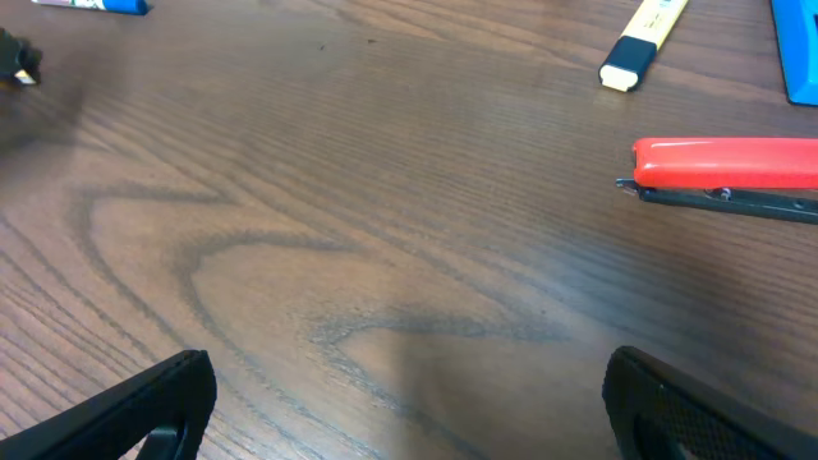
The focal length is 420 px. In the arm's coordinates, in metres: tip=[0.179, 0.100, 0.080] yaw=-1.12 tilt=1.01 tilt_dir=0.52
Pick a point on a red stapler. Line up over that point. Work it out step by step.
Red stapler: pixel (727, 173)
Spot straight below the gripper: (432, 432)
Error right in the picture ≈ 0.139 m
Error up in the picture ≈ 0.099 m
Picture right, in the arm's axes = (cos(yaw), sin(yaw)) = (cos(-1.12), sin(-1.12)) = (0.436, -0.900)
Picture up, in the arm's axes = (-sin(yaw), cos(yaw)) = (0.900, 0.436)
Move = error right × picture right + error up × picture up = 0.139 × (0.436, -0.900) + 0.099 × (0.900, 0.436) = (0.150, -0.082) m
Goal = tip + move = (0.179, 0.100) + (0.150, -0.082) = (0.329, 0.018) m
Length of the move = √(0.150² + (-0.082)²) = 0.171 m
Already lined up (within 0.02 m)? 0.171 ≥ 0.02, so no
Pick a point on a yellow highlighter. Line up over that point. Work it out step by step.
Yellow highlighter: pixel (646, 35)
Spot straight below the gripper: (432, 432)
Error right in the picture ≈ 0.145 m
Error up in the picture ≈ 0.223 m
Picture right, in the arm's axes = (cos(yaw), sin(yaw)) = (cos(-1.12), sin(-1.12)) = (0.436, -0.900)
Picture up, in the arm's axes = (-sin(yaw), cos(yaw)) = (0.900, 0.436)
Move = error right × picture right + error up × picture up = 0.145 × (0.436, -0.900) + 0.223 × (0.900, 0.436) = (0.264, -0.033) m
Goal = tip + move = (0.179, 0.100) + (0.264, -0.033) = (0.443, 0.067) m
Length of the move = √(0.264² + (-0.033)²) = 0.266 m
Already lined up (within 0.02 m)? 0.266 ≥ 0.02, so no
